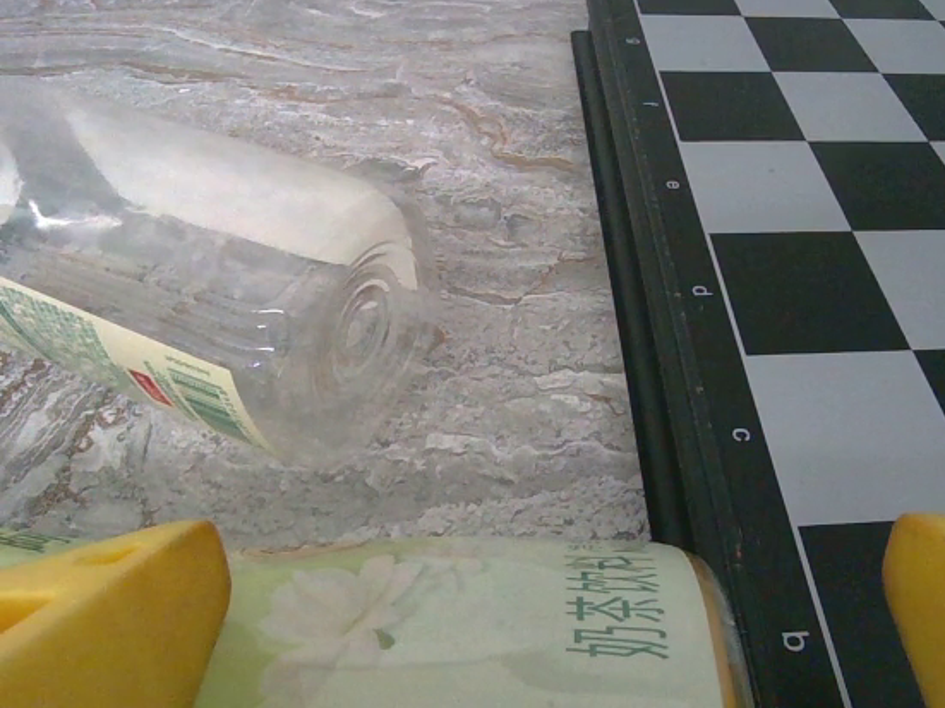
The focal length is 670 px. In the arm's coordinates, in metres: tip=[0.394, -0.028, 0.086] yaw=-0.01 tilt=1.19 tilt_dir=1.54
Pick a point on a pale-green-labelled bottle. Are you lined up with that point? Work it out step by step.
Pale-green-labelled bottle: pixel (482, 633)
Spot straight below the gripper: (556, 571)
Gap right in the picture ≈ -0.011 m
Gap up in the picture ≈ -0.009 m
Picture right, in the arm's axes = (cos(yaw), sin(yaw)) = (cos(-0.01), sin(-0.01)) = (1.000, -0.010)
Picture up, in the arm's axes = (-sin(yaw), cos(yaw)) = (0.010, 1.000)
Move = gap right · picture right + gap up · picture up = -0.011 · (1.000, -0.010) + (-0.009) · (0.010, 1.000) = (-0.011, -0.009) m
Target = tip + move = (0.394, -0.028) + (-0.011, -0.009) = (0.383, -0.037) m
Length of the move = √((-0.011)² + (-0.009)²) = 0.014 m
Lined up (within 0.02 m)? 0.014 < 0.02, so yes
